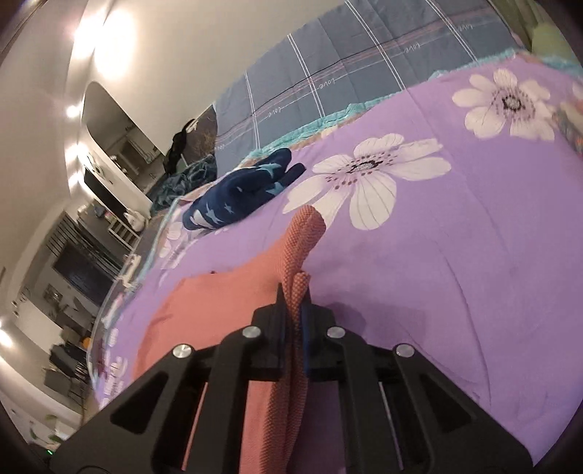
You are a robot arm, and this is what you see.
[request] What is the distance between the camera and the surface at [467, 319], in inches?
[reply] 3.7 inches
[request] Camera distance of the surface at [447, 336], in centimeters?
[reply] 9.6 centimeters
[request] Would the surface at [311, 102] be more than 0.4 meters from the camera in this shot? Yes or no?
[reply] yes
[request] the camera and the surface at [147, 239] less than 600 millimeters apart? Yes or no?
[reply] no
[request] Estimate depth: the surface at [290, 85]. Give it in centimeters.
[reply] 78.2 centimeters
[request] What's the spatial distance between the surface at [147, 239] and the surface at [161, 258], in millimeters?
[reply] 342 millimeters
